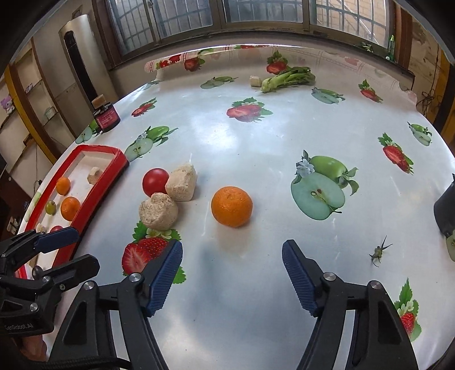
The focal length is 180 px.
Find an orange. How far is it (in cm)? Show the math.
Position in the image: (231, 203)
Edges: (211, 199), (251, 213)
Apparent size = sqrt((251 - 211)^2 + (213 - 199)^2) = 42 px
Actual size ≈ 3.5 cm
Distance = focal length * actual size / apparent size = 180 * 3.5 / 42 = 15.0 cm
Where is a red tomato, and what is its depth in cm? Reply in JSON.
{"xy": [153, 181], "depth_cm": 16.7}
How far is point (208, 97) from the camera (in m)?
0.324
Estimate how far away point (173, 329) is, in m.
0.108
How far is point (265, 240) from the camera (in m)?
0.146
